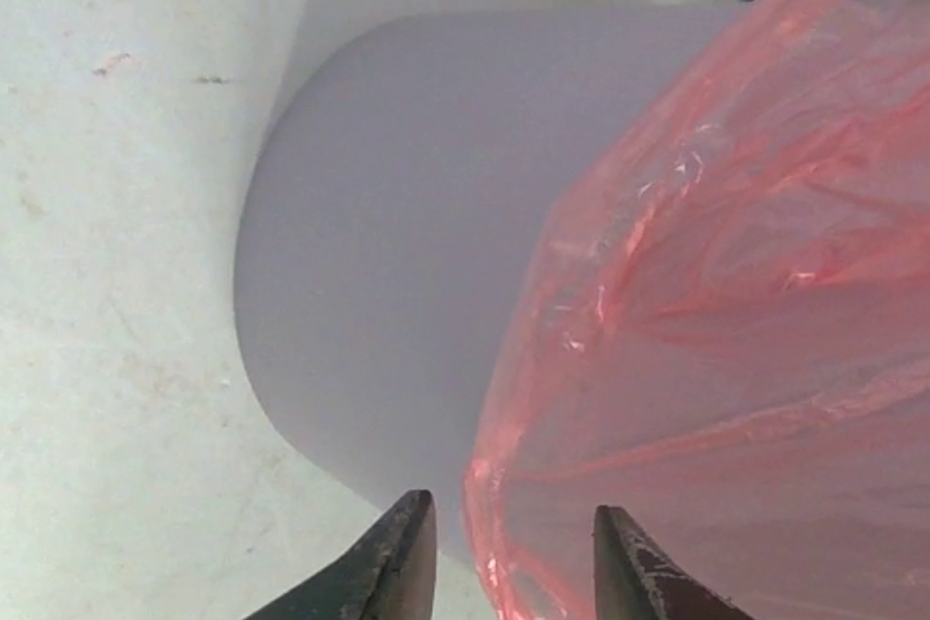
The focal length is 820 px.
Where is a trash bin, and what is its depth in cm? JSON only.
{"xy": [377, 249], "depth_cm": 24.0}
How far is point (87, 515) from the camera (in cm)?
26.1
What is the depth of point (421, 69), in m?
0.253
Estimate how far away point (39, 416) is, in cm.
23.8
